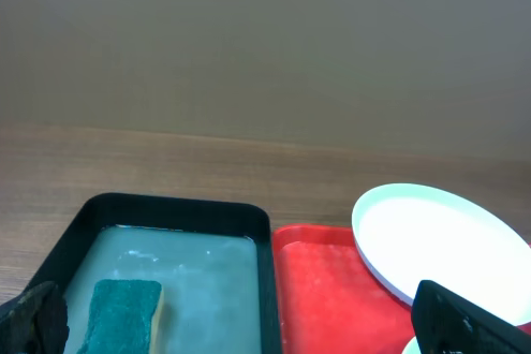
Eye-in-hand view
If the plate located at (428,236) were slid sideways to the nearer side edge of the photo, which edge would it reach, right or left?
Answer:
Right
From the camera's view, to sweep the green sponge located at (126,306) away from the gripper, do you sweep to the left?
Answer:
Yes
Which image half, left or right, should the arm drop a lid in so it shares a side with the green sponge located at (126,306)?
Answer:
Left
